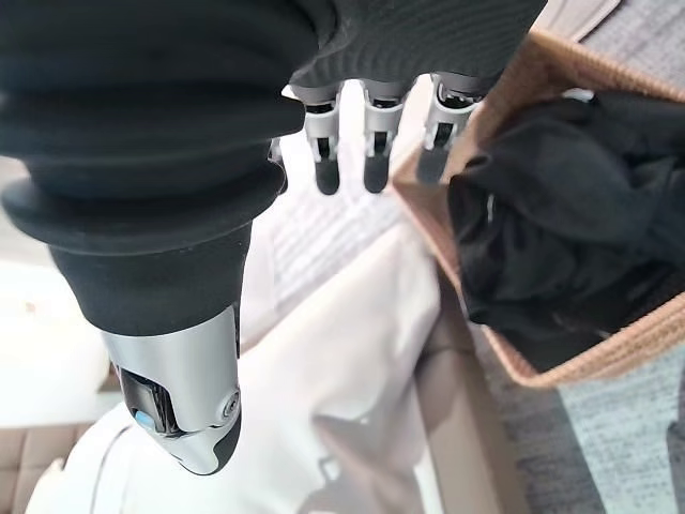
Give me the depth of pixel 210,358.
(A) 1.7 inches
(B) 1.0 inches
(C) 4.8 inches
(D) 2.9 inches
(D)
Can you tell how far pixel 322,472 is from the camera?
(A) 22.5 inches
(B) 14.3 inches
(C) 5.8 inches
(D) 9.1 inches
(B)
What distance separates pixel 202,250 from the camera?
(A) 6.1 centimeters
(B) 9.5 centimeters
(A)
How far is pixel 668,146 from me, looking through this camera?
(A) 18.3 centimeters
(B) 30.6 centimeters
(B)
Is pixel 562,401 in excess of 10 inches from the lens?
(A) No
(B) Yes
(B)
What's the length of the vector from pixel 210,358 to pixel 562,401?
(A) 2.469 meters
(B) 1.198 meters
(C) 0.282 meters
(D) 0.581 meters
(D)
